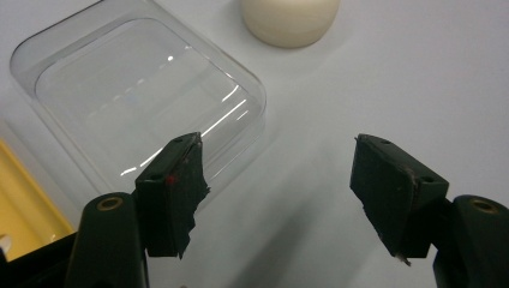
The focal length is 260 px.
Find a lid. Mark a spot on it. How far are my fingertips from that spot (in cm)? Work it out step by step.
Where the fingertips would meet: at (276, 161), depth ≈ 11.4 cm
Lid: at (130, 84), depth ≈ 16.3 cm
Ahead = object depth - fingertip depth = 16.3 - 11.4 = 4.9 cm
Right of the fingertips ≈ -8.8 cm
Down from the fingertips ≈ -4.5 cm
Total distance = √(ahead² + right² + down²) = √(4.9² + (-8.8)² + (-4.5)²) = 11.0 cm
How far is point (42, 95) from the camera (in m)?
0.159
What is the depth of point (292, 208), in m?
0.132
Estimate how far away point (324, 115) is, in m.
0.155
